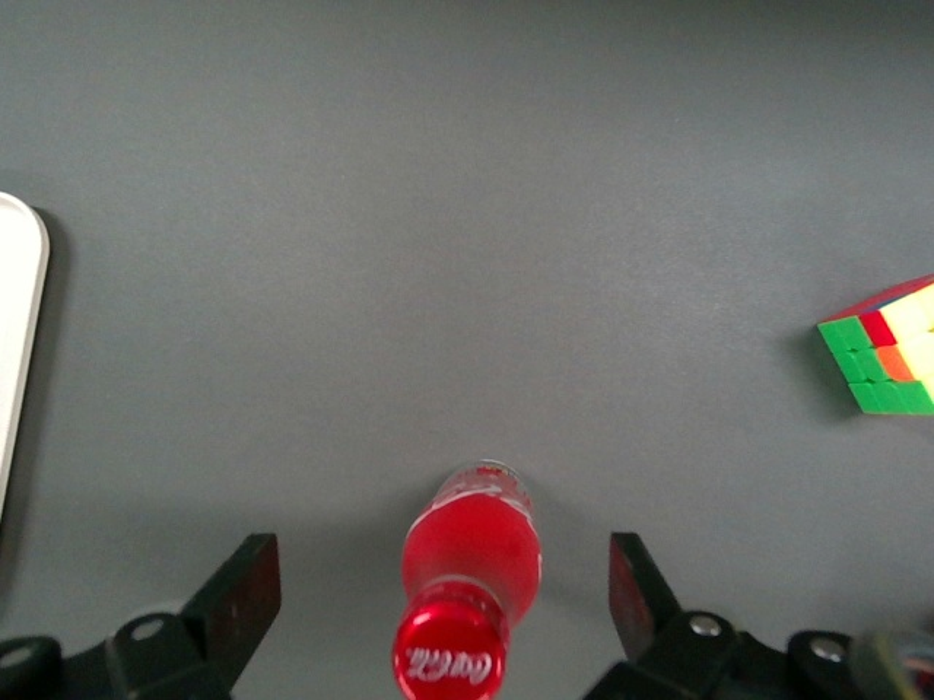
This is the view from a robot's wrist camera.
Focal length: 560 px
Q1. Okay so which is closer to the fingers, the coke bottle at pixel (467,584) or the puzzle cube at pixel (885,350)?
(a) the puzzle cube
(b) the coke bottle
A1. (b)

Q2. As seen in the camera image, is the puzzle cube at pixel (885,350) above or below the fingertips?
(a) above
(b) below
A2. (a)

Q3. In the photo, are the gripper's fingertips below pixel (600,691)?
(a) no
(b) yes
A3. (a)

